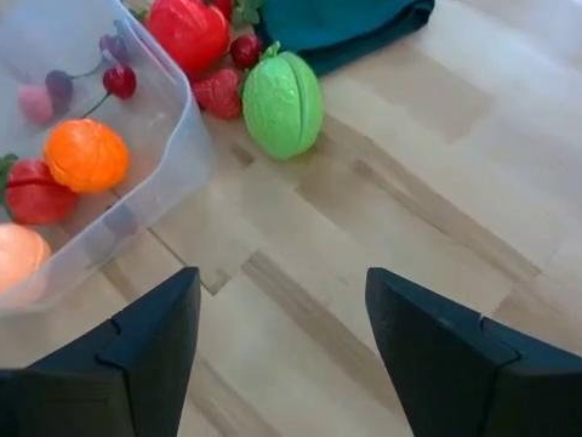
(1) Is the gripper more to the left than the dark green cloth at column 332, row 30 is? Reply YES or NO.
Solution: YES
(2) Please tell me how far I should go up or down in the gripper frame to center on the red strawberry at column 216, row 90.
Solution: up by 4.3 centimetres
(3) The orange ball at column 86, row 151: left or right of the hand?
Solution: left
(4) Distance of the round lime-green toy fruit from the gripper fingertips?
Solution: 15.7 centimetres
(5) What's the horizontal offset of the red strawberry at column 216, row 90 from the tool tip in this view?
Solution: left by 3.9 centimetres
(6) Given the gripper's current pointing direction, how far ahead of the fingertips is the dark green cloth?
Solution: 20.7 centimetres
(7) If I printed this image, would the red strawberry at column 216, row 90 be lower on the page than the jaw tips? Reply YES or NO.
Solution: NO
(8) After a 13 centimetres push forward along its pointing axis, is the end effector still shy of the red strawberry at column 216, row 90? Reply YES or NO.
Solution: YES
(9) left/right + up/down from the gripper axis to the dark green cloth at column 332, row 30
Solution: right by 4.2 centimetres / up by 8.2 centimetres
